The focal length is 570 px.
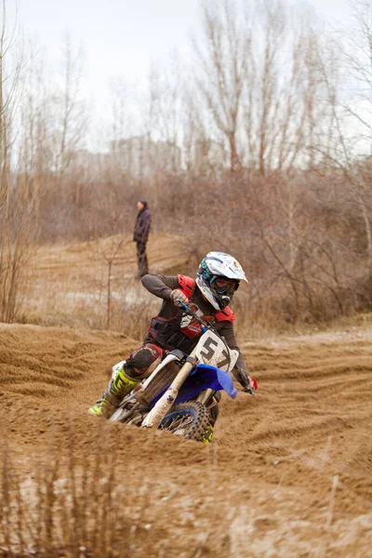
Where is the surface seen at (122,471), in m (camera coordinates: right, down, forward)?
(-0.34, 1.04, 3.11)

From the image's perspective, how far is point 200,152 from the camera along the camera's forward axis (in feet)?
97.0

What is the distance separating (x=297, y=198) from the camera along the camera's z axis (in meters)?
18.0

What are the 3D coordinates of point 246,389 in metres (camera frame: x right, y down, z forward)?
(0.50, 0.90, 4.70)

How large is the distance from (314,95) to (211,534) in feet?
54.7

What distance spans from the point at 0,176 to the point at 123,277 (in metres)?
4.62

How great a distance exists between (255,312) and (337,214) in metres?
4.78

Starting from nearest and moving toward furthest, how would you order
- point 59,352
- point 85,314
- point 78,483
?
1. point 78,483
2. point 59,352
3. point 85,314

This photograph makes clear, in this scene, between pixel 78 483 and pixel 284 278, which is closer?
pixel 78 483

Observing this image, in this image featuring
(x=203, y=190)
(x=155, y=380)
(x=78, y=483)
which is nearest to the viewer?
(x=78, y=483)

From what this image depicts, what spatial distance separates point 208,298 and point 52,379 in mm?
3075

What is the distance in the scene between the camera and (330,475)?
3133mm

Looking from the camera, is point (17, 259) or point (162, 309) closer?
point (162, 309)

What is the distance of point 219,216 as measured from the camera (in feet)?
58.3

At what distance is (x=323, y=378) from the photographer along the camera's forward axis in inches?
330

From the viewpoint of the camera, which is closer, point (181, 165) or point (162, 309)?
point (162, 309)

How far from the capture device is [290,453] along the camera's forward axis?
220 inches

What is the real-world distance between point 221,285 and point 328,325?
8.99 meters

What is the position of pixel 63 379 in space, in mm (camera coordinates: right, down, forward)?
(-1553, 1281, 7293)

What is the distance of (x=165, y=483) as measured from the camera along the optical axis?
3.02m

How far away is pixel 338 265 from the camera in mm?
14562

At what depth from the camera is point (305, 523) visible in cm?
254

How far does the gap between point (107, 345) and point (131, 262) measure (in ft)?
28.2
